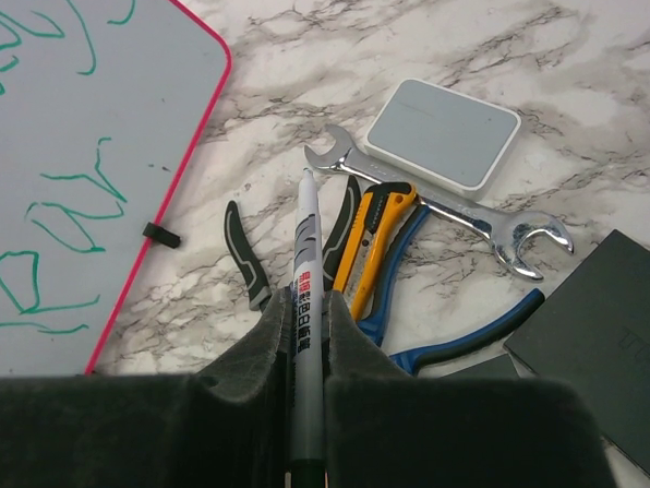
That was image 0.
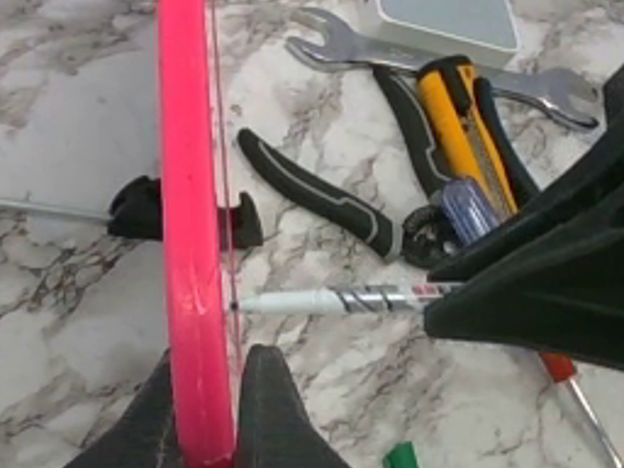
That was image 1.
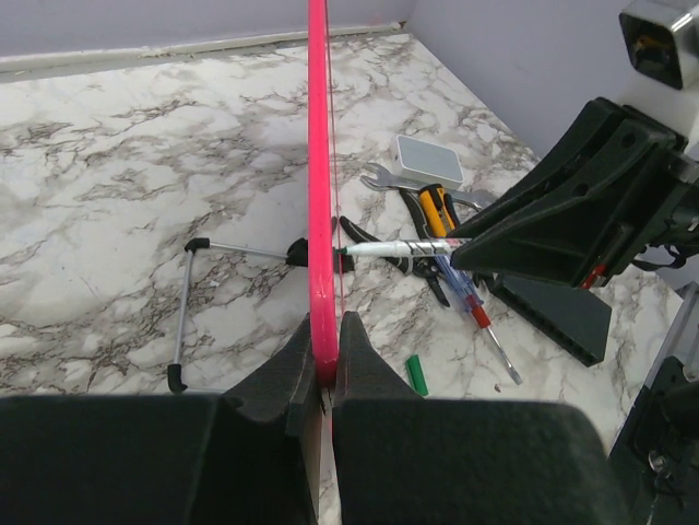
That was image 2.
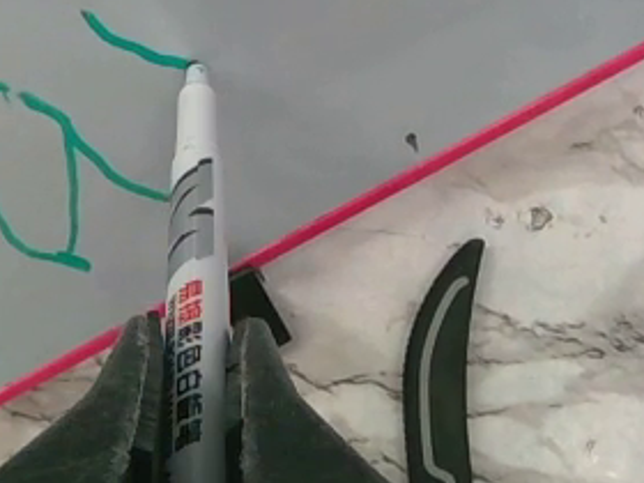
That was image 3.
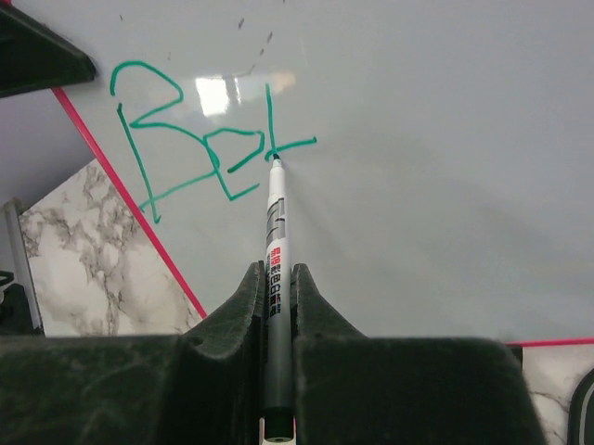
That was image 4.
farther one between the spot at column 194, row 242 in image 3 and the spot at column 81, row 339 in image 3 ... the spot at column 81, row 339 in image 3
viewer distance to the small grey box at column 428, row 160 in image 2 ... 24.1in
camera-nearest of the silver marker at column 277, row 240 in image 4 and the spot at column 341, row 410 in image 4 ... the spot at column 341, row 410 in image 4
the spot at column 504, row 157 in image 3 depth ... 10.6in
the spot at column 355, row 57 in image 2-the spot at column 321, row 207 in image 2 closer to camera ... the spot at column 321, row 207 in image 2
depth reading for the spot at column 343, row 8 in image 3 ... 7.5in
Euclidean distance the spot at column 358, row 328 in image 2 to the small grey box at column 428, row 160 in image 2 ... 20.7in
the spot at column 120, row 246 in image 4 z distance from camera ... 18.3in
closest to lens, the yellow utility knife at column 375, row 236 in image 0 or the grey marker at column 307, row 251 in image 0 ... the grey marker
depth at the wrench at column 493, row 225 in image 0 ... 11.9in
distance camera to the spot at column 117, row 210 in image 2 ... 16.2in
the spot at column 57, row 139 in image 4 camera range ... 22.9in
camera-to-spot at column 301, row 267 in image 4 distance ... 5.6in
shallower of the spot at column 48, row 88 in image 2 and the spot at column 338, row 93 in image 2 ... the spot at column 48, row 88 in image 2
